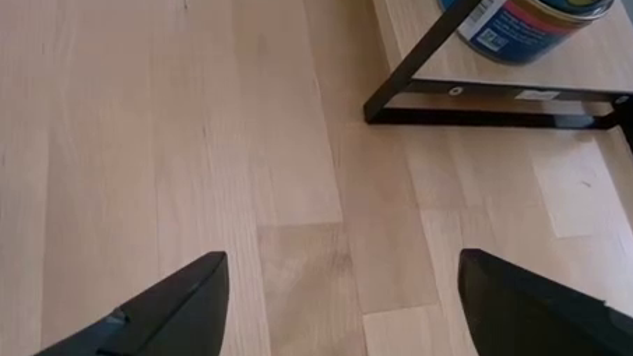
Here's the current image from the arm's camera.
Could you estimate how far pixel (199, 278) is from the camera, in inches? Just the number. 3.4
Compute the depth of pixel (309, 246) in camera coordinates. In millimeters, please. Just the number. 229
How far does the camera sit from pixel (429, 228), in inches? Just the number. 10.1
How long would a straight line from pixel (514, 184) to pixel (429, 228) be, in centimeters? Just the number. 7.3
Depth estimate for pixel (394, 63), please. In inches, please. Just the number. 9.6
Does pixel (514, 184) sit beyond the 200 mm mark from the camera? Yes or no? yes
